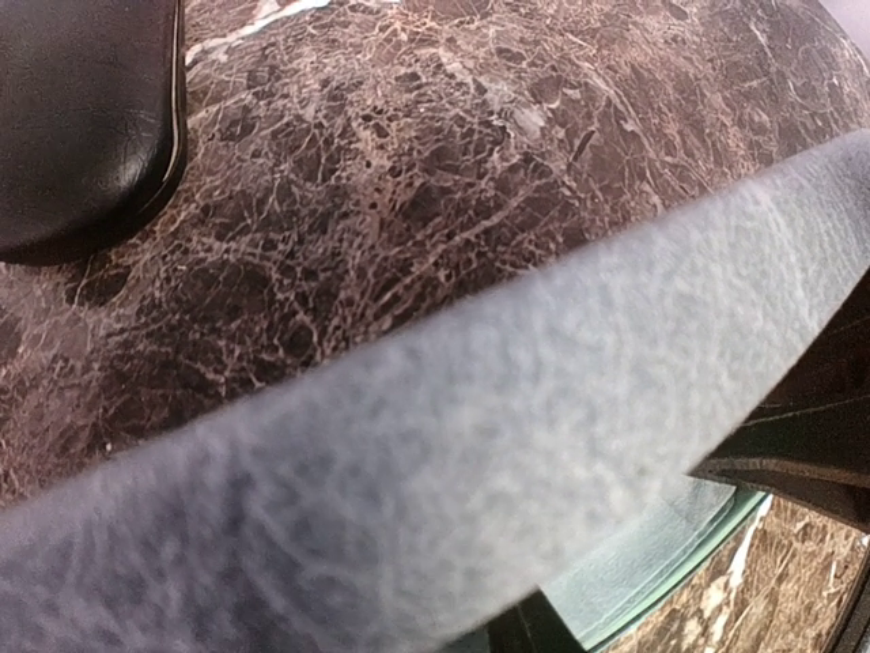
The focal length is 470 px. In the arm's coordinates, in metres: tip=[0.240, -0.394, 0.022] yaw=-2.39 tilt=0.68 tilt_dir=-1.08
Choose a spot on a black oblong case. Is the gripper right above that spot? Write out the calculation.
Black oblong case: pixel (91, 68)
Going straight down, the gripper lands at: (426, 564)
Gap right in the image ≈ -0.085 m
Gap up in the image ≈ 0.108 m
Image right, in the arm's axes = (cos(yaw), sin(yaw)) = (cos(-2.39), sin(-2.39)) = (-0.731, -0.683)
Image up, in the arm's axes = (-sin(yaw), cos(yaw)) = (0.683, -0.731)
Move = gap right × image right + gap up × image up = -0.085 × (-0.731, -0.683) + 0.108 × (0.683, -0.731) = (0.136, -0.021) m
New position = tip + move = (0.240, -0.394) + (0.136, -0.021) = (0.376, -0.415) m
Length of the move = √(0.136² + (-0.021)²) = 0.138 m
Lined up (within 0.02 m)? 0.138 ≥ 0.02, so no
